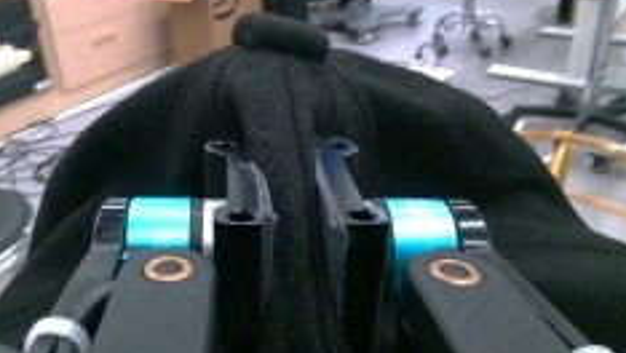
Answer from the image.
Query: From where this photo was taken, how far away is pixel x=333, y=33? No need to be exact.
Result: 365 centimetres.
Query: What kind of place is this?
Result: It looks like an indoor lab or workspace with a grey floor and rolling chairs.
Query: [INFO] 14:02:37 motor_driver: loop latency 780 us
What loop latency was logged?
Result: 780 us
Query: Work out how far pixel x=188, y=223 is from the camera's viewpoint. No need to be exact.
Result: 8 centimetres.
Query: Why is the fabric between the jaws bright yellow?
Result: The fabric between the jaws is actually black, not yellow.
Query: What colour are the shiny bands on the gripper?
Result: Turquoise blue
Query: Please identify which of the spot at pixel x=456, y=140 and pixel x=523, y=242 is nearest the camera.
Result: Pixel x=523, y=242.
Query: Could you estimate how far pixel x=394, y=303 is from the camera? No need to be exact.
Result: 8 centimetres.
